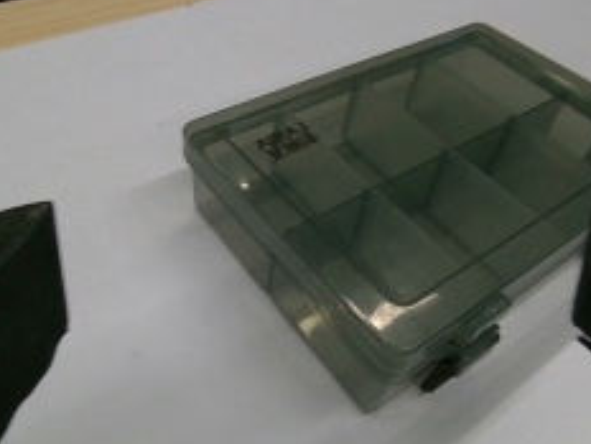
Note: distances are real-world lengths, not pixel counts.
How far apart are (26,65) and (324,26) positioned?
19.8cm

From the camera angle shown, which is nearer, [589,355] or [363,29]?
[589,355]

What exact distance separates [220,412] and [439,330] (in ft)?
0.277

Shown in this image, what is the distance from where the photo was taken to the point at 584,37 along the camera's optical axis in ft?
1.393

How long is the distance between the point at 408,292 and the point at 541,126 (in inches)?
6.37

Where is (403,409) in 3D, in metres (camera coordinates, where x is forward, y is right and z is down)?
(0.209, 0.041, 0.071)

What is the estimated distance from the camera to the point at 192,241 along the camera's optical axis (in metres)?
0.251

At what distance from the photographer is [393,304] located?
7.06 inches

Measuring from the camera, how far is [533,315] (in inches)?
9.64

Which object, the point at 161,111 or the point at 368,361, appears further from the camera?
the point at 161,111

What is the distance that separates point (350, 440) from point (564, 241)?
0.108m

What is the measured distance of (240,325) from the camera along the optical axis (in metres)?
0.225

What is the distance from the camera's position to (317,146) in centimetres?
23.7

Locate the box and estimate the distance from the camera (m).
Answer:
[434, 190], 0.263 m

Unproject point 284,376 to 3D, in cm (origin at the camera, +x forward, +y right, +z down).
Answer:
(21.3, -0.5, 5.9)

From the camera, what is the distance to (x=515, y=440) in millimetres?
205

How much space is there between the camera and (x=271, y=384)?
210 mm

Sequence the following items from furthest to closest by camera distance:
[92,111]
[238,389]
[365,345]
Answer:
[92,111]
[238,389]
[365,345]
